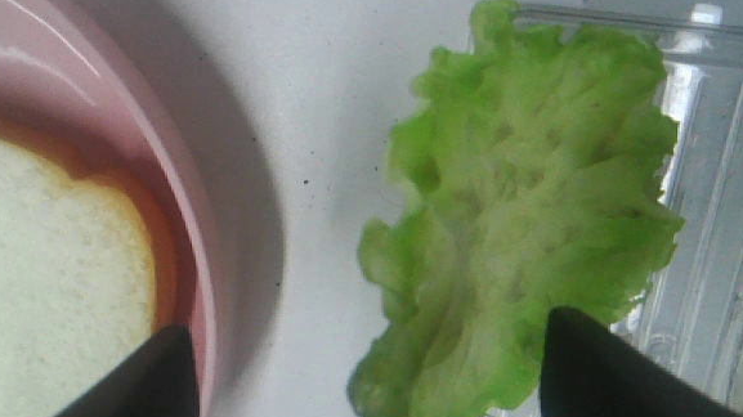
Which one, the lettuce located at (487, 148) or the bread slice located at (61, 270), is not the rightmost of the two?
the bread slice

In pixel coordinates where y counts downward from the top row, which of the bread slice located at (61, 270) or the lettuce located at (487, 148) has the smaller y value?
the lettuce

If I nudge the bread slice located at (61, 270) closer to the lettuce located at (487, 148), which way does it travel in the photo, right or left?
right

